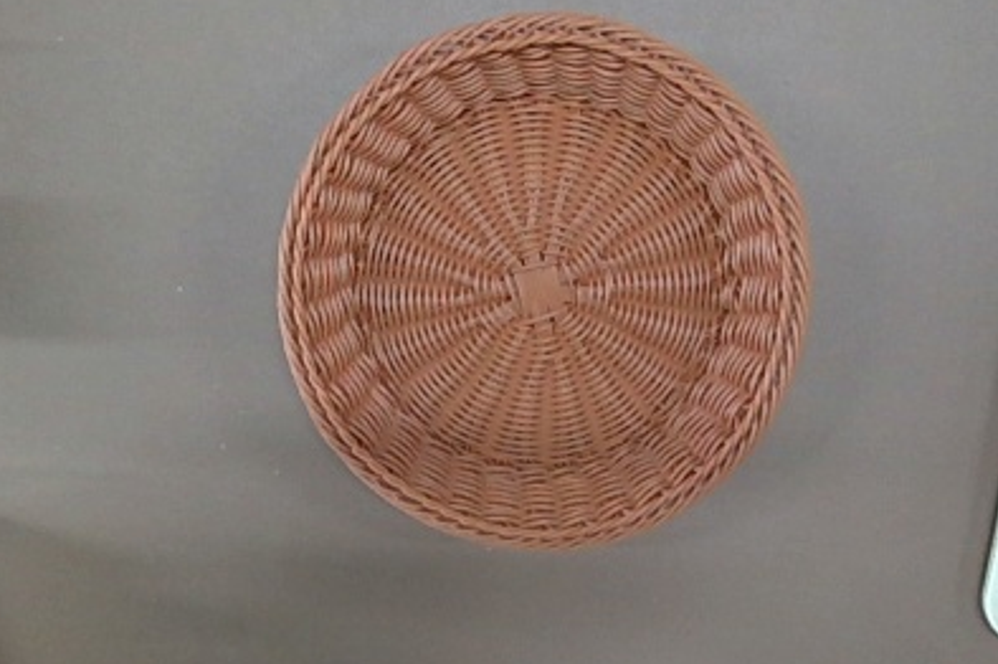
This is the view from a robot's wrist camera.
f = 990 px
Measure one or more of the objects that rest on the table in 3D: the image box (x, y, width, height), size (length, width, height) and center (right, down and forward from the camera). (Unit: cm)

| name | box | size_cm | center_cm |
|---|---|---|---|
| round wicker basket | [279, 15, 532, 532] | [28.5, 28.2, 5.5] | [2.4, -2.4, 57.3] |

